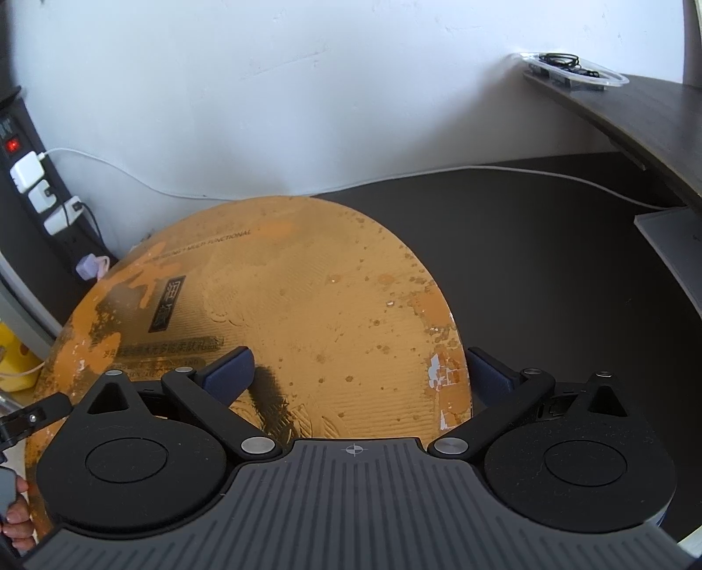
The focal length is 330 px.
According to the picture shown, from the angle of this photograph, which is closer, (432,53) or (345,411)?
(345,411)

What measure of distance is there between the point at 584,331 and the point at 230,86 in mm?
457

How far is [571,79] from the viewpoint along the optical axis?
0.725 ft

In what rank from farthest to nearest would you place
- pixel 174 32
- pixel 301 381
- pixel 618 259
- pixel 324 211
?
pixel 174 32 > pixel 618 259 > pixel 324 211 > pixel 301 381

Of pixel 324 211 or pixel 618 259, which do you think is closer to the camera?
pixel 324 211

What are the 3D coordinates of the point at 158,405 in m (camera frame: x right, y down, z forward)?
(-0.059, 0.037, 0.078)

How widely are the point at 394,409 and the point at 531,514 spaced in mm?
77

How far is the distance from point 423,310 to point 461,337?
12.1 centimetres

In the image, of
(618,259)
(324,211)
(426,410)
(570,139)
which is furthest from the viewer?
(570,139)

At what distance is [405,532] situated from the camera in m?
0.037

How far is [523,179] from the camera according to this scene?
1.188ft

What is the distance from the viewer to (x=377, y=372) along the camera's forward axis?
12.3cm

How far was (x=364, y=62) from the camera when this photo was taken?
321 mm

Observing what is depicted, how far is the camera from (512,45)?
28.7 centimetres

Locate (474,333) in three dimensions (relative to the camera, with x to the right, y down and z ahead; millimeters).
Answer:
(90, 42, 241)

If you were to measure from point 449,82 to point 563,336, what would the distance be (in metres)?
0.310

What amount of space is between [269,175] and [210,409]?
41.0cm

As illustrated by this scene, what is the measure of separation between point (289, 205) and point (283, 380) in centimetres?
13.5

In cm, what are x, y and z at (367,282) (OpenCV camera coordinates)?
(0.4, 0.2, 15.6)

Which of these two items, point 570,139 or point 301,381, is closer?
point 301,381

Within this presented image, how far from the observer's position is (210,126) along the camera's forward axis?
0.372 meters

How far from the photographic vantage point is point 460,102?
1.149 ft

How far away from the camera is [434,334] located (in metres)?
0.128
